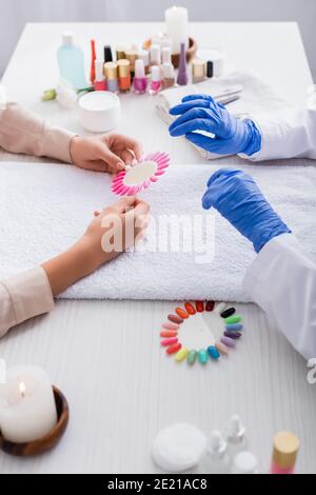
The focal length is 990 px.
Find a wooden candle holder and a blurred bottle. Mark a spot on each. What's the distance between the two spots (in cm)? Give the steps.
Wooden candle holder: at (177, 56), depth: about 250.3 cm
Blurred bottle: at (72, 62), depth: about 241.7 cm
Difference in the image plane: about 26.1 cm
Depth difference = 250.3 - 241.7 = 8.6 cm
Total distance = sqrt(difference in the image plane^2 + depth difference^2) = sqrt(26.1^2 + 8.6^2) = 27.5 cm
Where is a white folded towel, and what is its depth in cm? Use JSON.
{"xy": [219, 87], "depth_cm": 237.3}
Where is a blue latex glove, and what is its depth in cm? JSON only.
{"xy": [215, 125], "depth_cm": 208.8}
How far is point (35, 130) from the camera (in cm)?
221.8
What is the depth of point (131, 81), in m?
2.454
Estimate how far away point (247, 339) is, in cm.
182.0
